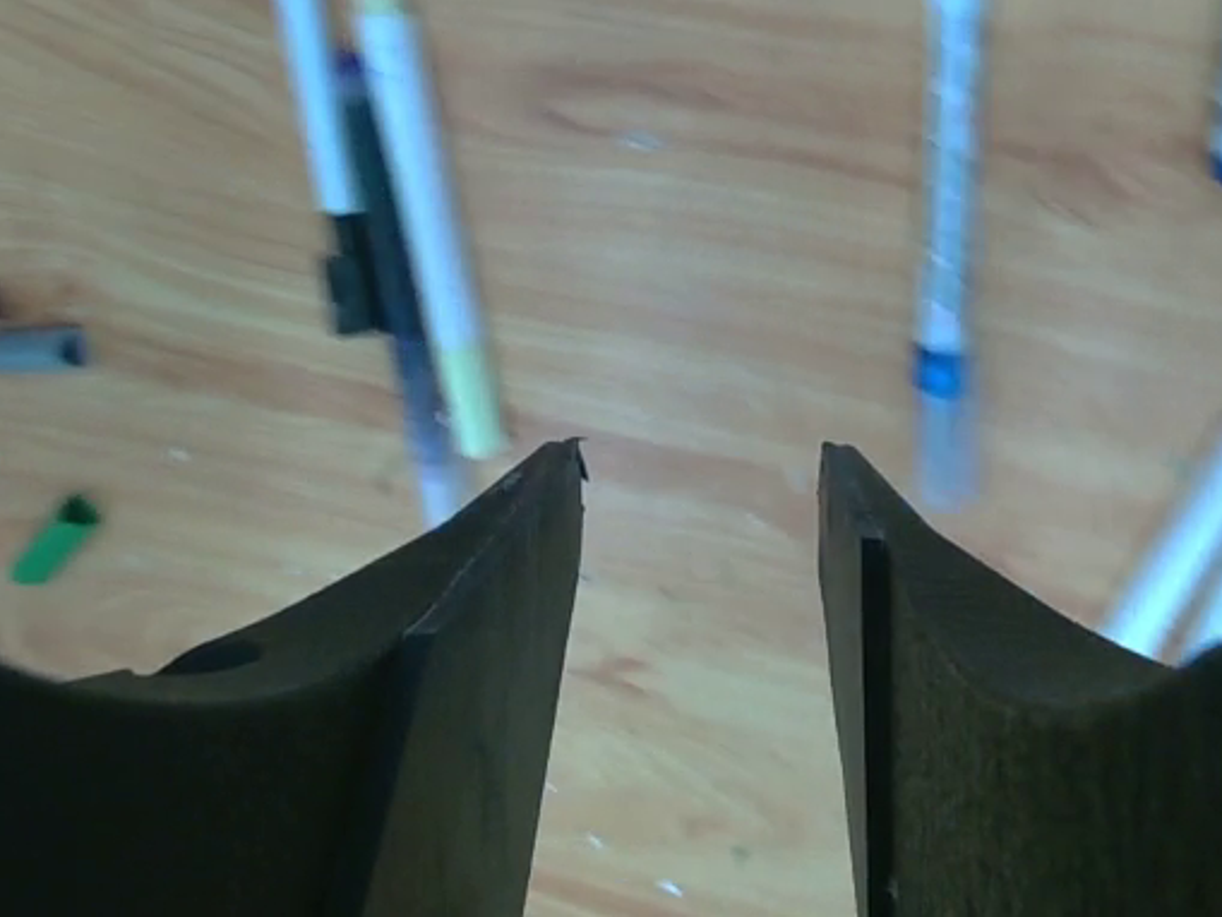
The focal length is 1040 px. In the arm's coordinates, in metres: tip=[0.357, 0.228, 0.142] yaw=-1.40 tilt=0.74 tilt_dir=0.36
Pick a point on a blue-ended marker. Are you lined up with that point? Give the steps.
Blue-ended marker: pixel (942, 382)
Going straight down, the gripper lands at: (795, 343)
Error right in the picture: about 0.038 m
Error up in the picture: about -0.007 m
Picture right, in the arm's axes = (cos(yaw), sin(yaw)) = (cos(-1.40), sin(-1.40)) = (0.170, -0.985)
Picture up, in the arm's axes = (-sin(yaw), cos(yaw)) = (0.985, 0.170)
Move = error right * picture right + error up * picture up = 0.038 * (0.170, -0.985) + (-0.007) * (0.985, 0.170) = (0.000, -0.039) m
Target = tip + move = (0.357, 0.228) + (0.000, -0.039) = (0.357, 0.189) m
Length of the move = sqrt(0.000^2 + (-0.039)^2) = 0.039 m
Lined up (within 0.02 m)? 0.039 >= 0.02, so no
